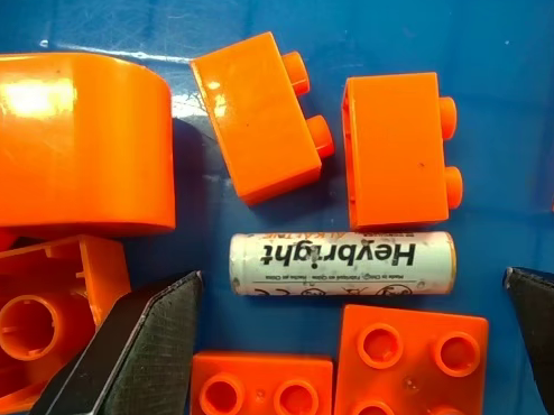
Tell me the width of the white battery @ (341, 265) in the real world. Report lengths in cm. My estimate is 1.4 cm.
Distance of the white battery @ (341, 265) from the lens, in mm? The camera is 96 mm from the white battery @ (341, 265).
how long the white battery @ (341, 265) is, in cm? It measures roughly 4.9 cm.
